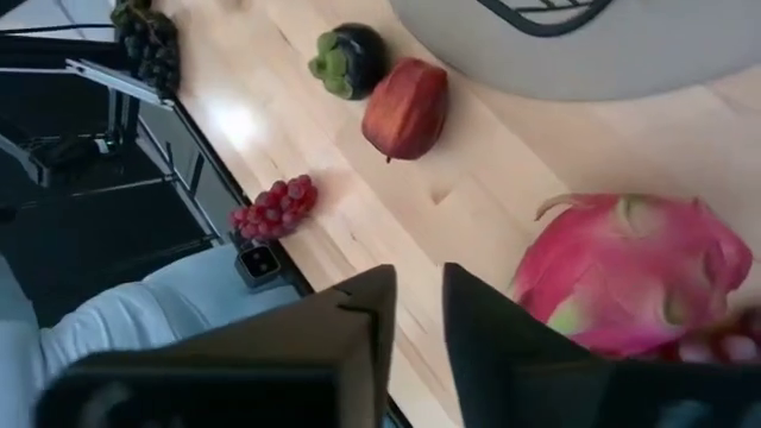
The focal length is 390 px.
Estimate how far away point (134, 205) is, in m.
2.777
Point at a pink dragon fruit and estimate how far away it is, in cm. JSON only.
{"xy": [635, 263], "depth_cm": 18.2}
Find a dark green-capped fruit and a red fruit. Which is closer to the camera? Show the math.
Dark green-capped fruit: at (350, 63), depth ≈ 30.9 cm
Red fruit: at (408, 106), depth ≈ 27.8 cm
Compare the depths: 27.8 < 30.9
Closer to the camera: red fruit
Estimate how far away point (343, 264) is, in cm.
45.6
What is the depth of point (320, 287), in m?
0.502
